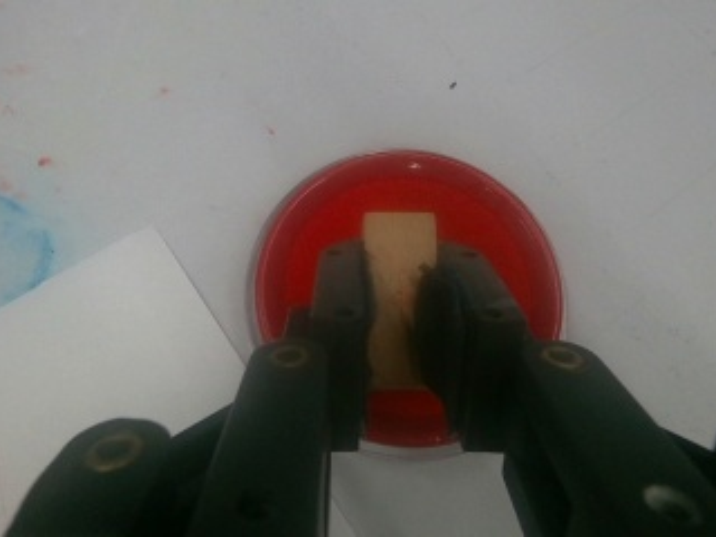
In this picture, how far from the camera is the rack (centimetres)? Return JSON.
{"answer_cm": null}
Find a tan wooden block. Give the pixel, then the depth in centimetres. Return JSON.
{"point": [399, 238], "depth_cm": 9.7}
